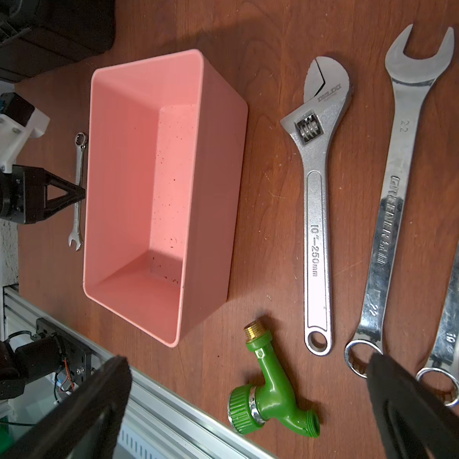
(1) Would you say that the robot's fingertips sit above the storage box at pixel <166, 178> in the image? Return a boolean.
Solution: False.
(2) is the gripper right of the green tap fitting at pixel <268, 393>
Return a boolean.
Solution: false
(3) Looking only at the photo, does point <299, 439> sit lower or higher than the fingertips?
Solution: Point <299, 439> is lower in the photo.
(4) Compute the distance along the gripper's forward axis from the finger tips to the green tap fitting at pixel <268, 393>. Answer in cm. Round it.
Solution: About 9cm along the axis.
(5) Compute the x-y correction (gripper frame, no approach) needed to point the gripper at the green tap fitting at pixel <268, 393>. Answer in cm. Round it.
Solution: You'd move 1cm to the right and 16cm down.
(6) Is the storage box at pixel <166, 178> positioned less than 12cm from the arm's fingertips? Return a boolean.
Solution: false
